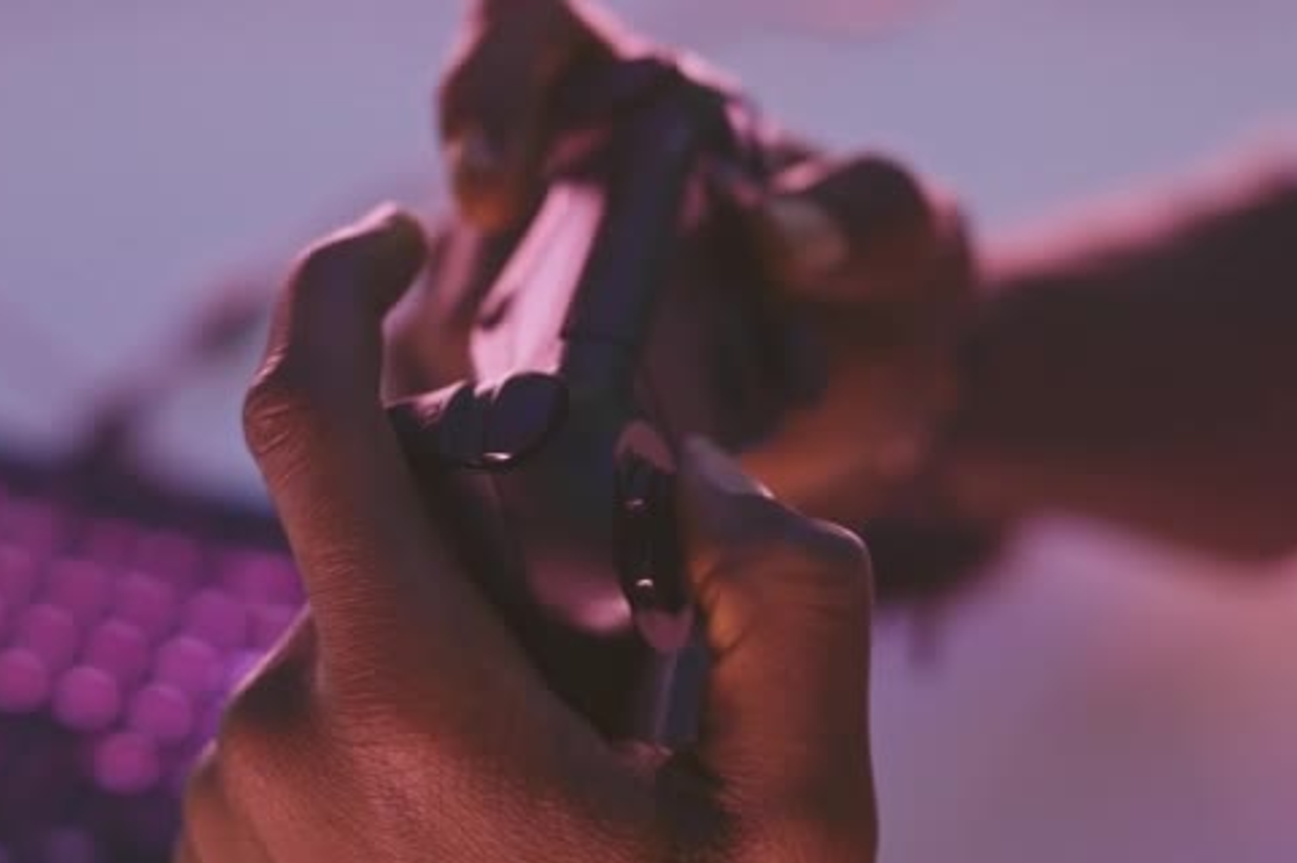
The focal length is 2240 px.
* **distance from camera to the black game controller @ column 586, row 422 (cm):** 33.5
